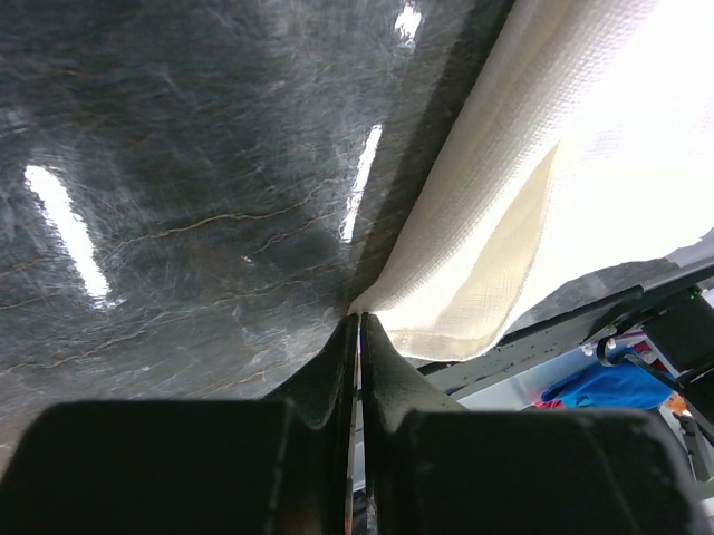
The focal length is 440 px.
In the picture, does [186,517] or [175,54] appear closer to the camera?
[186,517]

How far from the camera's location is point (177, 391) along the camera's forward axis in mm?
148

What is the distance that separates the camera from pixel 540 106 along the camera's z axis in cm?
8.7

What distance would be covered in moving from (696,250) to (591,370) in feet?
1.518

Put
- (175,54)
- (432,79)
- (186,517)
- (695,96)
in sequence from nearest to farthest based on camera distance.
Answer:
(186,517)
(175,54)
(432,79)
(695,96)

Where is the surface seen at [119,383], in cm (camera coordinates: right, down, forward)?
(-7.2, 3.4, 12.8)

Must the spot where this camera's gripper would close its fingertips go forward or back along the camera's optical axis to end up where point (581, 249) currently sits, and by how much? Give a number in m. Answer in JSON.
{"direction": "forward", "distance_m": 0.053}

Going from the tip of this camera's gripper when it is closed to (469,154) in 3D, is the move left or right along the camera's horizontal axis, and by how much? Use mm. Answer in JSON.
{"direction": "right", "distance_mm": 26}

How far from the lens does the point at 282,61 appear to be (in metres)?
0.068

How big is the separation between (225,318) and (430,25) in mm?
89

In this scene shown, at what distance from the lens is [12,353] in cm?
9.7

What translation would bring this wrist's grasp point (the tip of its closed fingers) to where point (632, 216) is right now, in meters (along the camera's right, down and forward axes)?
(0.121, -0.042, 0.043)

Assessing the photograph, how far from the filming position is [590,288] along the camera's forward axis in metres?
0.291

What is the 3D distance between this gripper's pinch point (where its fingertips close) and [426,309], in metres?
0.028

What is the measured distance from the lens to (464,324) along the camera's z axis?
0.174 metres

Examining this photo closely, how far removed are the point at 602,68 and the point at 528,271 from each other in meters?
0.082

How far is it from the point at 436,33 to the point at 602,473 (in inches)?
2.83

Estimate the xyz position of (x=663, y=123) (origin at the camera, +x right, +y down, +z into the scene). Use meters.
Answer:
(0.092, -0.045, 0.133)

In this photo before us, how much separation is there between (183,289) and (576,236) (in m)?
0.157

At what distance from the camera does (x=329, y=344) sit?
115 millimetres

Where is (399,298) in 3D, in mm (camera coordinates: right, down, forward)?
(12, 9, 140)

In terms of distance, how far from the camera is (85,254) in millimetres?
82

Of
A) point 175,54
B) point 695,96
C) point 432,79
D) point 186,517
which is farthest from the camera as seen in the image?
point 695,96

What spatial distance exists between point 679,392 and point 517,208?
0.400 meters

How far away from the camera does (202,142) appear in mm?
74

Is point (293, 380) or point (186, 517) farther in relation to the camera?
point (293, 380)

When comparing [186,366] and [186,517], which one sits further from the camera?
[186,366]
